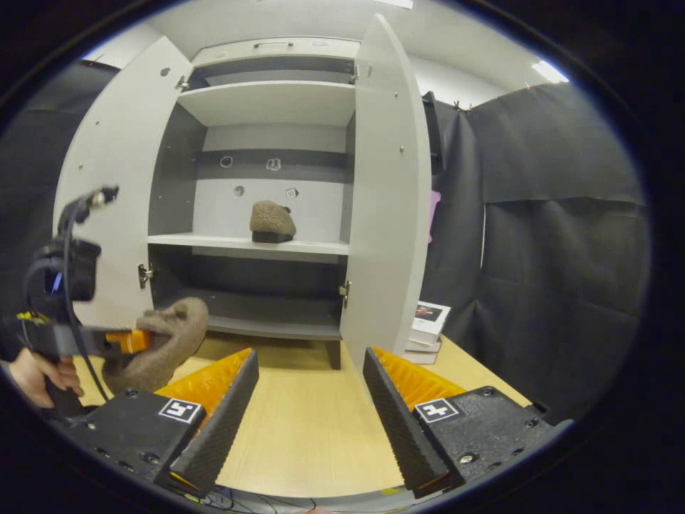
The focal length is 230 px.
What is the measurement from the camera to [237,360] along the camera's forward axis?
117 mm

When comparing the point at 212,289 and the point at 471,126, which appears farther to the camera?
the point at 471,126

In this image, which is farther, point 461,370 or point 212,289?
point 212,289

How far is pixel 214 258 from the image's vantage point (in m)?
0.62

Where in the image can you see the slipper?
(168, 343)

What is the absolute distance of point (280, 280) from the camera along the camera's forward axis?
655mm

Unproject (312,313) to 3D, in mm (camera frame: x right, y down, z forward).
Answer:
(-68, 150, 521)

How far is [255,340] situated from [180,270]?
31.6cm

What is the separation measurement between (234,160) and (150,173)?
0.32 metres

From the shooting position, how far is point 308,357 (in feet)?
1.63

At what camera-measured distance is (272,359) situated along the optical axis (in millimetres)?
465

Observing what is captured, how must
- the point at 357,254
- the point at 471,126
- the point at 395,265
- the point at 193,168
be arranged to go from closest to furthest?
the point at 395,265 < the point at 357,254 < the point at 193,168 < the point at 471,126

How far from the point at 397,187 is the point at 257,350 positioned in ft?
1.65

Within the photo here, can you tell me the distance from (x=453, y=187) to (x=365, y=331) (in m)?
0.99

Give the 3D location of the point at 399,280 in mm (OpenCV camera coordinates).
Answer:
(60, 28, 234)

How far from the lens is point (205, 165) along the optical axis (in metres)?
0.60

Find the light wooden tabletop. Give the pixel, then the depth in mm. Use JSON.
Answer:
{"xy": [300, 435], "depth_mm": 248}

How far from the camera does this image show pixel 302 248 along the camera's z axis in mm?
424

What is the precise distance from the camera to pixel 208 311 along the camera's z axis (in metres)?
0.43
